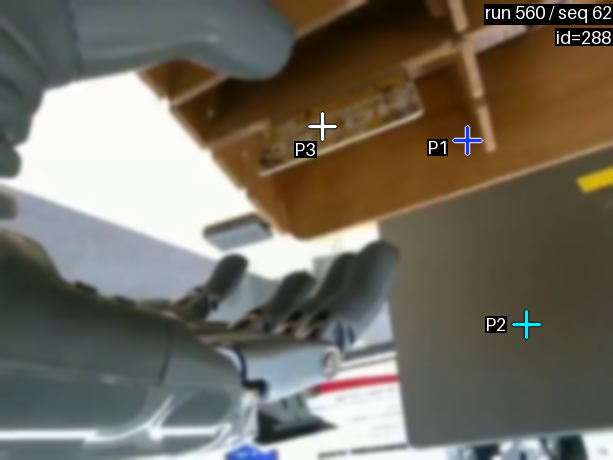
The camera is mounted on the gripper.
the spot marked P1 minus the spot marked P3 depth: 4.2 cm
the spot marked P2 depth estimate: 25.3 cm
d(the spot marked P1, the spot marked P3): 8.0 cm
